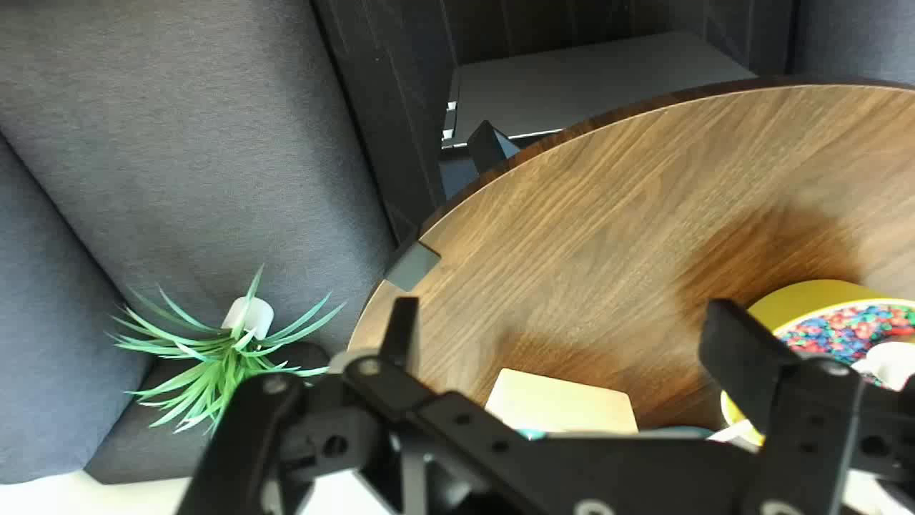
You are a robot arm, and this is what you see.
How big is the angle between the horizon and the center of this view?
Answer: about 55°
